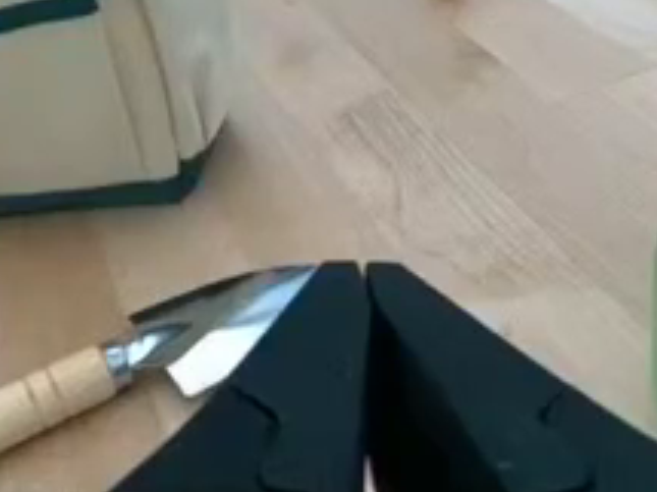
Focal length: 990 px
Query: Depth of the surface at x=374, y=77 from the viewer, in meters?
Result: 0.437 m.
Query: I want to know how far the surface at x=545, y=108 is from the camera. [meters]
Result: 0.397 m.
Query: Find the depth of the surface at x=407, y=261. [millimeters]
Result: 339 mm.
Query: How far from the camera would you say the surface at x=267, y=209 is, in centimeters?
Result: 37.3 cm.
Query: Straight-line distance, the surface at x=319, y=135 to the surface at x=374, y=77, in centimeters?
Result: 4.8 cm.
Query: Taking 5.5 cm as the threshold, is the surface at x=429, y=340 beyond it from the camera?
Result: Yep.
